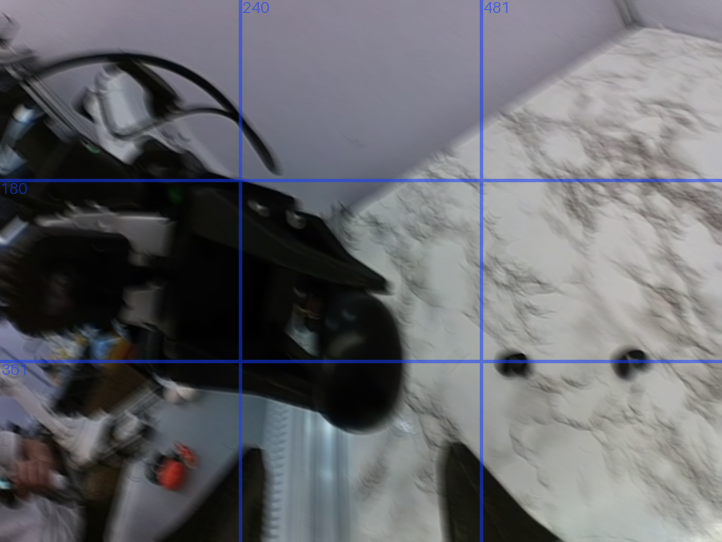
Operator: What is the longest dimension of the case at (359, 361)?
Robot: 3.8 cm
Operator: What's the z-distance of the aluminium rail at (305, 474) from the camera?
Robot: 36.2 cm
